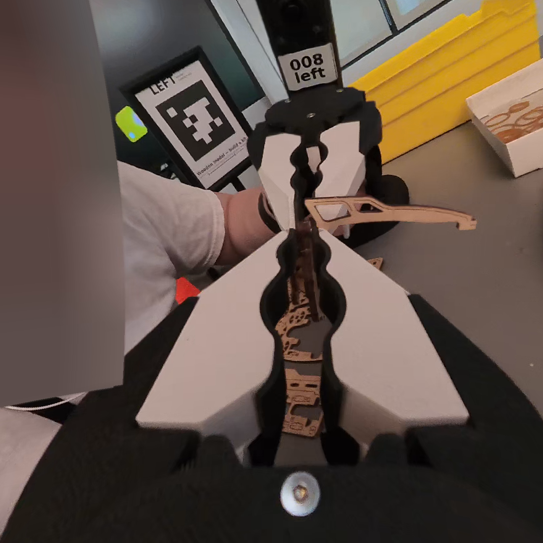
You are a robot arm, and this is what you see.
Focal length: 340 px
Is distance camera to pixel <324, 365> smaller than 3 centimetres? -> no
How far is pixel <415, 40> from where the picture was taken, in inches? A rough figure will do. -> I'd say 87 inches.
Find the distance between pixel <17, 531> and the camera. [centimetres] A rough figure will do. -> It's about 6 centimetres away.
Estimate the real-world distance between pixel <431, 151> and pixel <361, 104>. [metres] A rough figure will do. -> Roughly 0.24 metres.
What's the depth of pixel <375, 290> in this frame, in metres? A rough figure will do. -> Roughly 0.09 metres.
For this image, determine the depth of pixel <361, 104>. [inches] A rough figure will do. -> It's roughly 9 inches from the lens.
